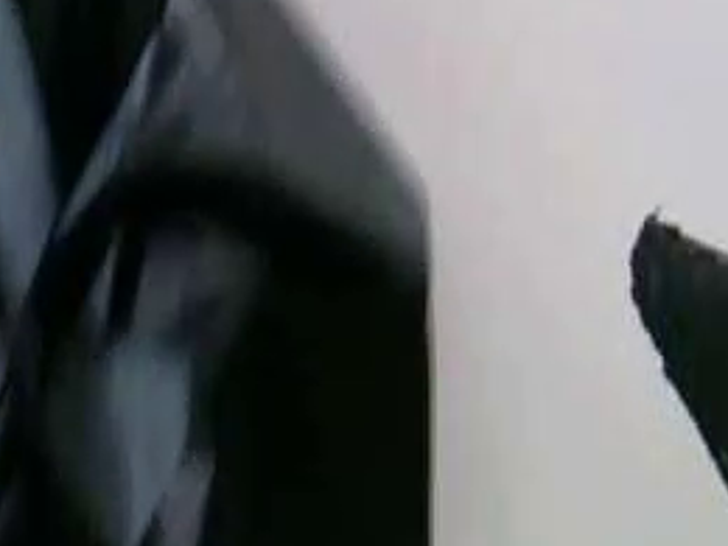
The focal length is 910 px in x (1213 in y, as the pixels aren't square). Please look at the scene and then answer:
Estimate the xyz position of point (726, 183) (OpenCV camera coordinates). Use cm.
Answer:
(14.4, -2.8, 41.9)

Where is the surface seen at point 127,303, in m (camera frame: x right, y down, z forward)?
(-0.078, 0.008, 0.292)

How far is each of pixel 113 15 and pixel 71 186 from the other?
5.4 cm

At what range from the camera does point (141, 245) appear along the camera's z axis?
0.294 meters

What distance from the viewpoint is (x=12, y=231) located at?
0.281m

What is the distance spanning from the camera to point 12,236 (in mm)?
281

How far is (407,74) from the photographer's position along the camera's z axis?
1.338 feet

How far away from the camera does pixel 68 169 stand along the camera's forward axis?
32.9cm

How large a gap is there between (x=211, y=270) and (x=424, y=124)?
0.143 metres

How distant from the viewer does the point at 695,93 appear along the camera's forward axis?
0.413 metres

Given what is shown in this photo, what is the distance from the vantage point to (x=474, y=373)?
42.8 centimetres

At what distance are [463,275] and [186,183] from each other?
161 mm

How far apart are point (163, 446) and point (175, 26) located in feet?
0.365

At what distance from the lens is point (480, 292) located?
0.422 metres

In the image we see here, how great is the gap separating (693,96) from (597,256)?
0.200 ft

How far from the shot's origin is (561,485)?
43.6 cm

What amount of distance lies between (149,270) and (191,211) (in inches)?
0.80

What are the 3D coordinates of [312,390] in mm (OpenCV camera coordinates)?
(-20, 31, 326)
